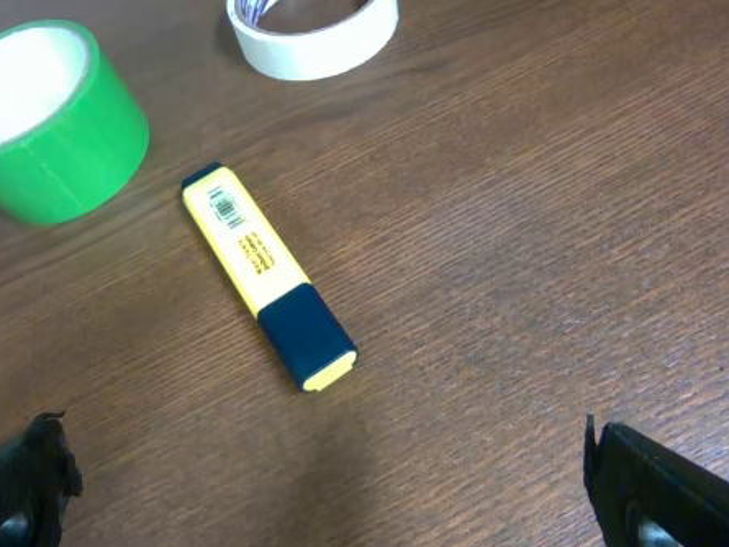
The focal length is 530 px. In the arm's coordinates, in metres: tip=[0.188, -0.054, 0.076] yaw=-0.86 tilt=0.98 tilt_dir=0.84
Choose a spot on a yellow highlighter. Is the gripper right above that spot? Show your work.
Yellow highlighter: pixel (313, 344)
Going straight down, the gripper lands at: (385, 503)
Offset right in the image: about -0.022 m
Offset up in the image: about 0.049 m
Image right, in the arm's axes = (cos(yaw), sin(yaw)) = (cos(-0.86), sin(-0.86)) = (0.652, -0.758)
Image up, in the arm's axes = (-sin(yaw), cos(yaw)) = (0.758, 0.652)
Move = offset right * image right + offset up * image up = -0.022 * (0.652, -0.758) + 0.049 * (0.758, 0.652) = (0.023, 0.049) m
Goal = tip + move = (0.188, -0.054) + (0.023, 0.049) = (0.211, -0.005) m
Length of the move = sqrt(0.023^2 + 0.049^2) = 0.054 m
Lined up (within 0.02 m)? 0.054 >= 0.02, so no
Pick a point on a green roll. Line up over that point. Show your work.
Green roll: pixel (40, 85)
Going straight down, the gripper lands at: (385, 503)
Offset right in the image: about -0.171 m
Offset up in the image: about 0.198 m
Image right, in the arm's axes = (cos(yaw), sin(yaw)) = (cos(-0.86), sin(-0.86)) = (0.652, -0.758)
Image up, in the arm's axes = (-sin(yaw), cos(yaw)) = (0.758, 0.652)
Move = offset right * image right + offset up * image up = -0.171 * (0.652, -0.758) + 0.198 * (0.758, 0.652) = (0.039, 0.259) m
Goal = tip + move = (0.188, -0.054) + (0.039, 0.259) = (0.227, 0.205) m
Length of the move = sqrt(0.039^2 + 0.259^2) = 0.262 m
Lined up already (within 0.02 m)? 0.262 >= 0.02, so no
